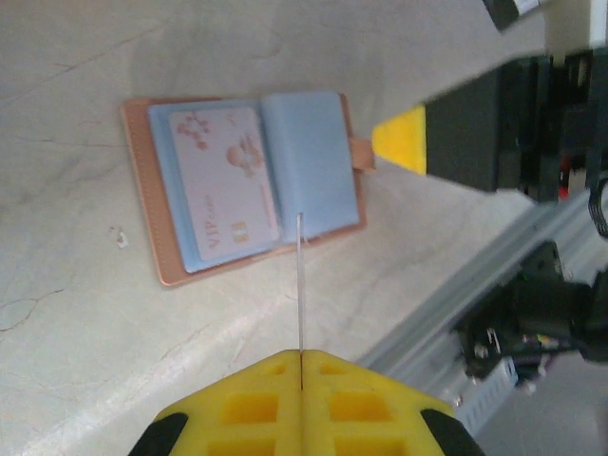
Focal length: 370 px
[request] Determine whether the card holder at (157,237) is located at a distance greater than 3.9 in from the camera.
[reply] yes
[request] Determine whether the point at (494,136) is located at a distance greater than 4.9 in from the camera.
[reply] yes
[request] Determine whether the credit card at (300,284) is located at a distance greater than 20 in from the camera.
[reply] no
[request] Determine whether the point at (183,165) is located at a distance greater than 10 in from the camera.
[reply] no
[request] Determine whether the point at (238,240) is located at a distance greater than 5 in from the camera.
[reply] yes
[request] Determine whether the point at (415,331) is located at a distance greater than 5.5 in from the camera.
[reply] yes
